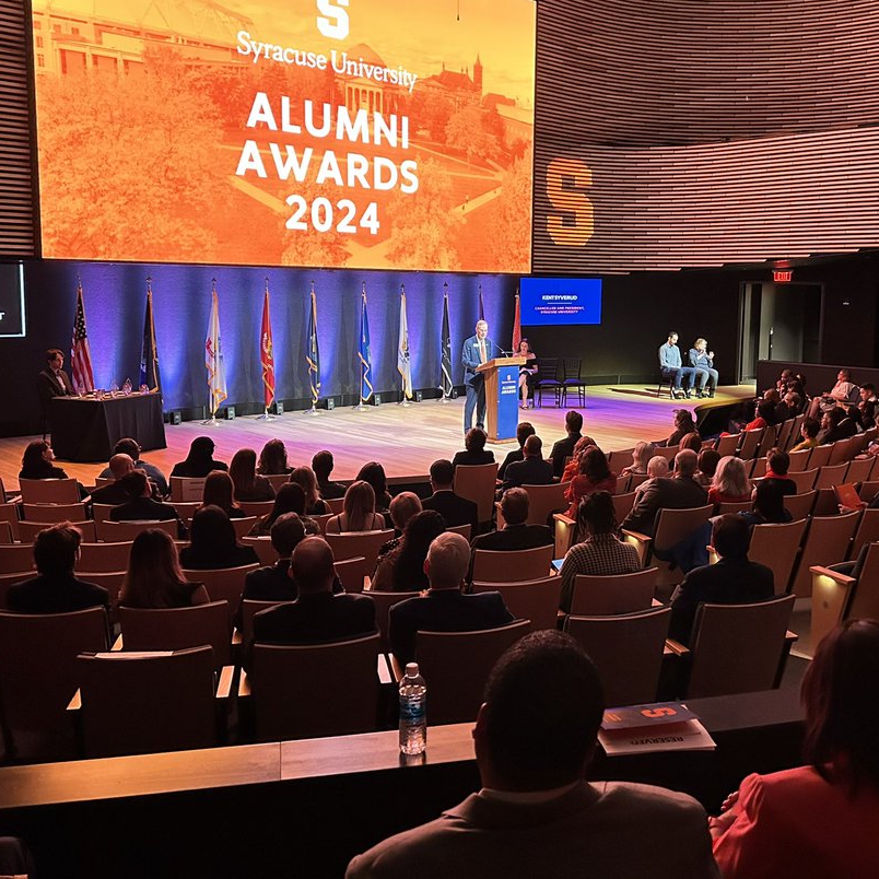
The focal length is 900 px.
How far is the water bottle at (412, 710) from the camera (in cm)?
236.5
